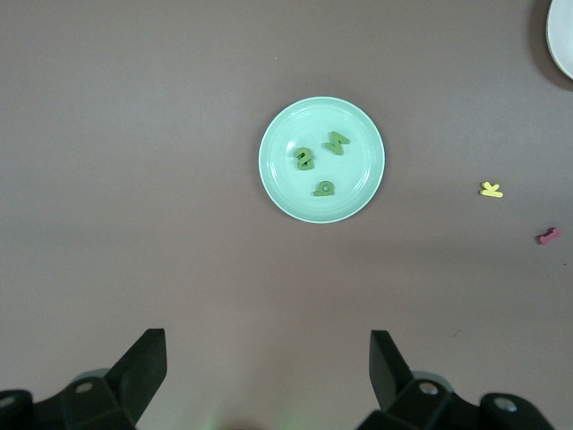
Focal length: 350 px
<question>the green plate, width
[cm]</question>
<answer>20.0</answer>
